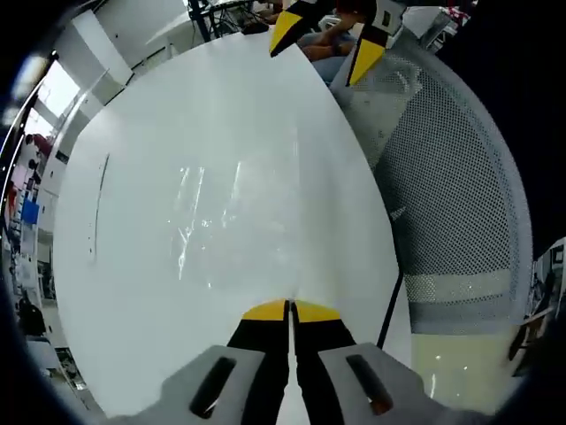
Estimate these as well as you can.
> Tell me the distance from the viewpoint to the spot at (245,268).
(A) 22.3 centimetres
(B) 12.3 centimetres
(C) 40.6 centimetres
A
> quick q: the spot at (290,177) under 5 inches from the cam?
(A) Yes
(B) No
B
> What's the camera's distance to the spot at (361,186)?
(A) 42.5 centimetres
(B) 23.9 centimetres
B
